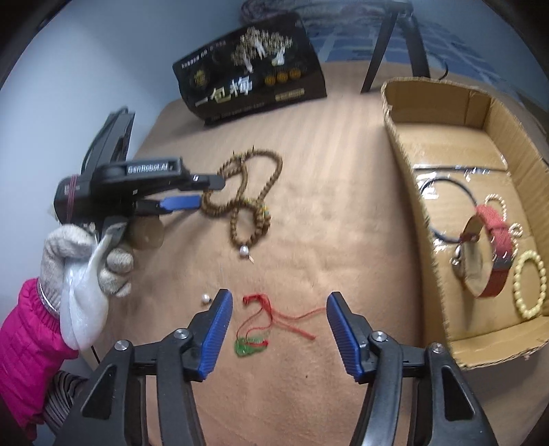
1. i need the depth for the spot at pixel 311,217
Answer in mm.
196
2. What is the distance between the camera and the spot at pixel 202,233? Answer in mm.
241
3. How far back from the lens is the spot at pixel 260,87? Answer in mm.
264
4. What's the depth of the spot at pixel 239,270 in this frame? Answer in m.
0.202
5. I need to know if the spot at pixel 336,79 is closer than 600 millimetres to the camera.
yep
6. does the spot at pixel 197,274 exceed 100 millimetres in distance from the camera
yep
